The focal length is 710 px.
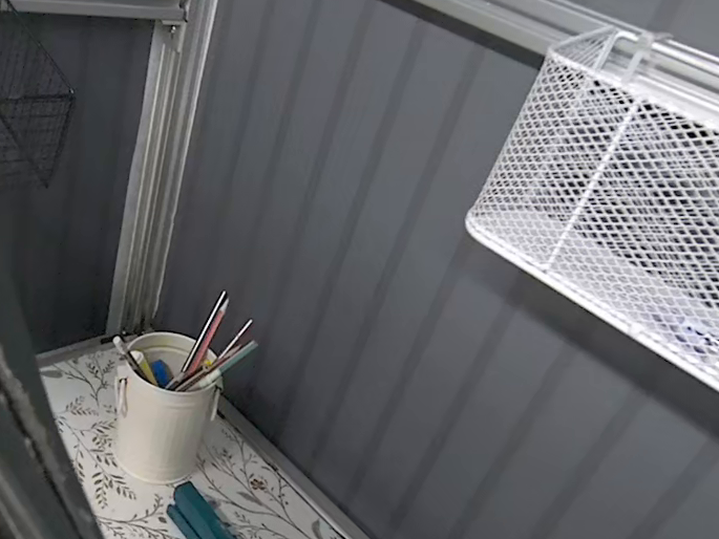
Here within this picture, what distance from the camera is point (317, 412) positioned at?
78.1 centimetres

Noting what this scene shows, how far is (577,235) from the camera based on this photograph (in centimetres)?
45.6

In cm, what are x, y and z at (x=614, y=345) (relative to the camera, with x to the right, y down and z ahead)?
(18.2, 5.9, 58.9)

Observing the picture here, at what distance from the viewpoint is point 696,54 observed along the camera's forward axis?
20.71 inches

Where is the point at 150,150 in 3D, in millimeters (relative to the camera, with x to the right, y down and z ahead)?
(-251, -131, 832)

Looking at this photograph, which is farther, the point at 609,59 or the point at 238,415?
the point at 238,415

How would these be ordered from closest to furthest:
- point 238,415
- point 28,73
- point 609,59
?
point 609,59, point 28,73, point 238,415

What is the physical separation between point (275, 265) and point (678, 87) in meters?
0.40

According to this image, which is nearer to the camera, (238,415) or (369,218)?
(369,218)

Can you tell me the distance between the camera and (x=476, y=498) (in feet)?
2.21

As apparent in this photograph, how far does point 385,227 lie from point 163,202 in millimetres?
317

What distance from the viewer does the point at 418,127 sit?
0.66m

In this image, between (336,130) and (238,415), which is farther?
(238,415)

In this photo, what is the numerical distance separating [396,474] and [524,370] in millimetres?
177

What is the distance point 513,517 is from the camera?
65.3cm

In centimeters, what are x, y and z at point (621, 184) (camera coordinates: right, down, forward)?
(13.4, -3.8, 44.1)

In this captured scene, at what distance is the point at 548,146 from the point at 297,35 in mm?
348

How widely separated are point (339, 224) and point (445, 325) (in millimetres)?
144

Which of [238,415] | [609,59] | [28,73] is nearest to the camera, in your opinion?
[609,59]

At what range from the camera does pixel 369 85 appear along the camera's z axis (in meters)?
0.69

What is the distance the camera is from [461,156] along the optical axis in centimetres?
64.3

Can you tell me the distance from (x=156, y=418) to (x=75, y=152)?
0.31 metres

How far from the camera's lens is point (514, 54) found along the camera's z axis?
60.8 cm
